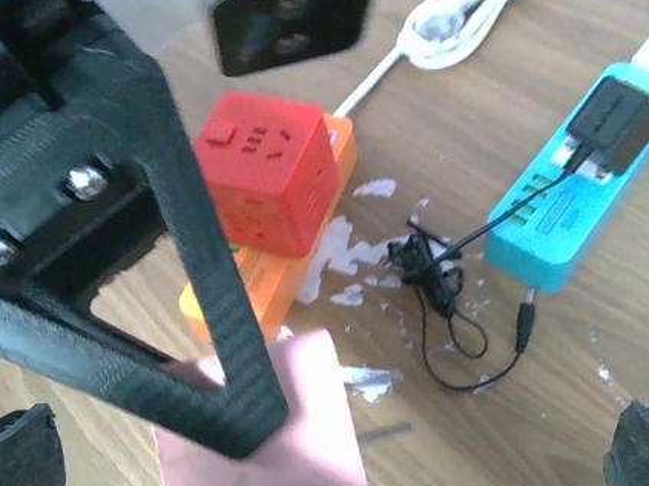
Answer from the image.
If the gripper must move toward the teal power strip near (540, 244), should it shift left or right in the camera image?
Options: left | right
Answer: right
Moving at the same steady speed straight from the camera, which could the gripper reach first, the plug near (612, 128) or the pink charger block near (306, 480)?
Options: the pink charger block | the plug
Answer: the pink charger block
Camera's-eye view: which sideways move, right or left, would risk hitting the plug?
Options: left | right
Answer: right
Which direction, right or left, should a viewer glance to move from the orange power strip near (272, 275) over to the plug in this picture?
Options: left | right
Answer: right
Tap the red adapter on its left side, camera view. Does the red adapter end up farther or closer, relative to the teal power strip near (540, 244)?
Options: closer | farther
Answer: closer
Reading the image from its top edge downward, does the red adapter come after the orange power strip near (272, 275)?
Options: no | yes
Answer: no
